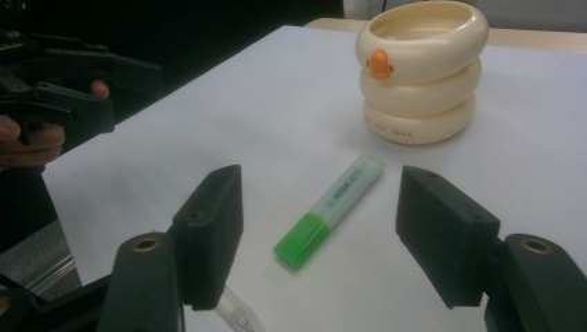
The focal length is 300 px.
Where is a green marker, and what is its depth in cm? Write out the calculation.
Pixel: (301, 242)
Opposite edges: (318, 199), (340, 219)
Size in pixels = √((340 - 318)² + (219 - 199)²) = 30 px
Physical size ≈ 2.3 cm
Depth = focal length · physical size / size in pixels = 300 · 2.3 / 30 = 23.0 cm
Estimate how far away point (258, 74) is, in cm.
48.0
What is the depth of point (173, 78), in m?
0.595
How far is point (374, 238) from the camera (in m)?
0.222
